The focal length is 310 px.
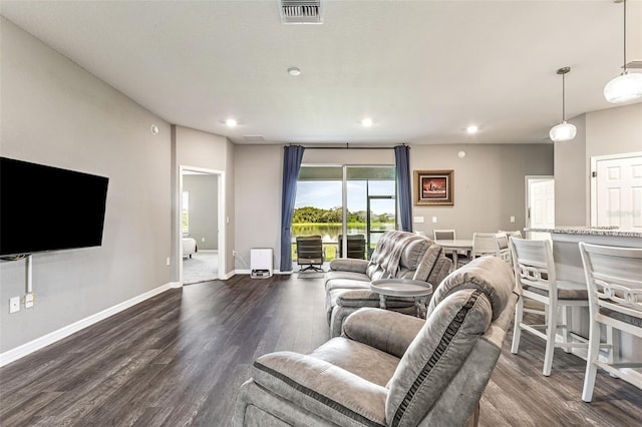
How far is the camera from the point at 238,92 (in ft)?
12.8

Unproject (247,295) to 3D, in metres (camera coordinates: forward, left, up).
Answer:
(4.71, 1.14, -1.26)

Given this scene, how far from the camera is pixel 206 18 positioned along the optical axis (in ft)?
8.07

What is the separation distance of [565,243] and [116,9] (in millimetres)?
4234

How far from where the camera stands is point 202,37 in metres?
2.71

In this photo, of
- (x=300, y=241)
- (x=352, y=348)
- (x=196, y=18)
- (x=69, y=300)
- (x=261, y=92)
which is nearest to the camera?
(x=352, y=348)

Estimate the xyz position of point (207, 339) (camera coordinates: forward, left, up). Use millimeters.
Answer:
(2980, 1112, -1229)

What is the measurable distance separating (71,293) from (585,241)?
4.83 meters

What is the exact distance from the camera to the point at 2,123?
2471 mm

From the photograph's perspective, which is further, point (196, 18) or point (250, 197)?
point (250, 197)

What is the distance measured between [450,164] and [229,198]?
15.7 feet

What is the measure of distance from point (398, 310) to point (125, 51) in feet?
11.5

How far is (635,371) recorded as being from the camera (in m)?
2.14

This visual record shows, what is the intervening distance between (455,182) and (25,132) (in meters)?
6.83

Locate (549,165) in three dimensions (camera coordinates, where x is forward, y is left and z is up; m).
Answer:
(6.66, -4.98, 1.04)

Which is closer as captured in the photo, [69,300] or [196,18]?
[196,18]

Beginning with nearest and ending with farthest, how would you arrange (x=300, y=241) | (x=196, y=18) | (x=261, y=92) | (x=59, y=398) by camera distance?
(x=59, y=398) → (x=196, y=18) → (x=261, y=92) → (x=300, y=241)

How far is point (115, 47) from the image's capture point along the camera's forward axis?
2.89 meters

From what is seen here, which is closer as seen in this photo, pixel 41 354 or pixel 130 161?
pixel 41 354

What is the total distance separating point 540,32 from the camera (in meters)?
2.64

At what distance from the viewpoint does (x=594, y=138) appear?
470cm

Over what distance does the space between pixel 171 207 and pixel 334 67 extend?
3657 mm

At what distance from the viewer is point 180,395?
204 cm
